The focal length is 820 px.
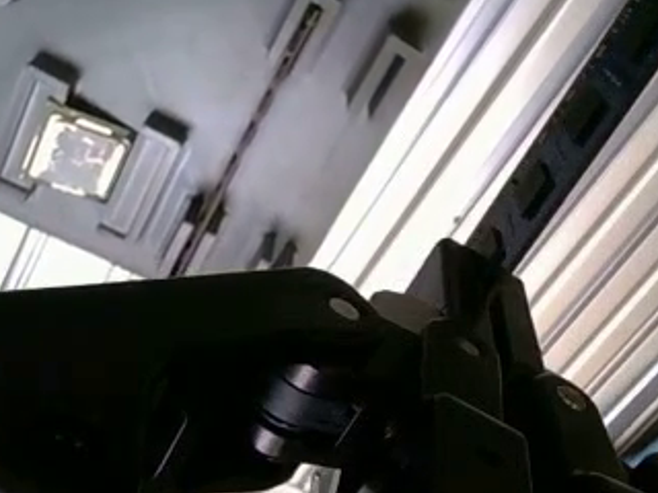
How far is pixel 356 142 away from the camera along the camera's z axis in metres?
0.357

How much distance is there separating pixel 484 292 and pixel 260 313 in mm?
54

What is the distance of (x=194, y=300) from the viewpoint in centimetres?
9.9

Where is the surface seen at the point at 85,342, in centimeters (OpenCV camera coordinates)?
(-2.4, 1.0, 8.5)

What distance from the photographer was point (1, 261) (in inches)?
15.57

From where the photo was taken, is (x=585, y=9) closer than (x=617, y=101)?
No

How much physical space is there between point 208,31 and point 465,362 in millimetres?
258

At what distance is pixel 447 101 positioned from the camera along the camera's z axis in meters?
0.351

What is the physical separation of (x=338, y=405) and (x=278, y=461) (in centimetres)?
1.0

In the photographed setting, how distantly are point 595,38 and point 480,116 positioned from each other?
57 mm

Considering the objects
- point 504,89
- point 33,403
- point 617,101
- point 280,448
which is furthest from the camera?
point 504,89

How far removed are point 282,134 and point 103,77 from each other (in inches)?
2.91

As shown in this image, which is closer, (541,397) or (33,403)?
(33,403)

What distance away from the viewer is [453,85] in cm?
34.8

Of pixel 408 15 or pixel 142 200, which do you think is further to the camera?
pixel 142 200

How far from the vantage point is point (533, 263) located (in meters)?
0.383

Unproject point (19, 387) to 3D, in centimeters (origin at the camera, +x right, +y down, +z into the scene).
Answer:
(-2.8, 1.3, 7.7)

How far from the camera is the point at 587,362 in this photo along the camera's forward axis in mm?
406

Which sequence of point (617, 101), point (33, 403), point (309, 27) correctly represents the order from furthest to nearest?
point (309, 27)
point (617, 101)
point (33, 403)

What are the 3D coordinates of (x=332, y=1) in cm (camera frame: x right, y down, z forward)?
(0.2, -8.9, 31.0)

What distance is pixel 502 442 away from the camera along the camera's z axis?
0.091 m

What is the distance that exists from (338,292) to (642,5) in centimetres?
7.6

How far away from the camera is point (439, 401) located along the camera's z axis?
0.311 ft
